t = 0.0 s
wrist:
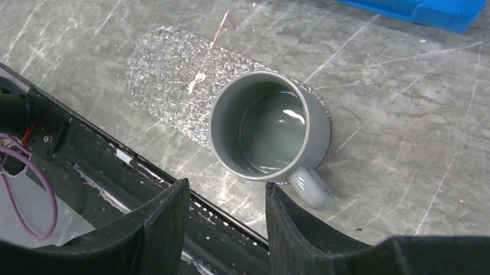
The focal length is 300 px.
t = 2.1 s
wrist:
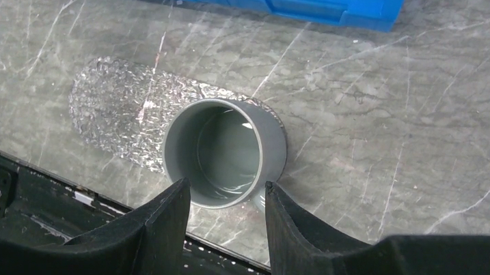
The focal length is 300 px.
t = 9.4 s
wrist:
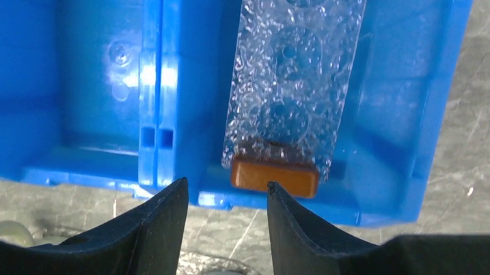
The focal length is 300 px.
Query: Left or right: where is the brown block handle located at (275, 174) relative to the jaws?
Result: Right.
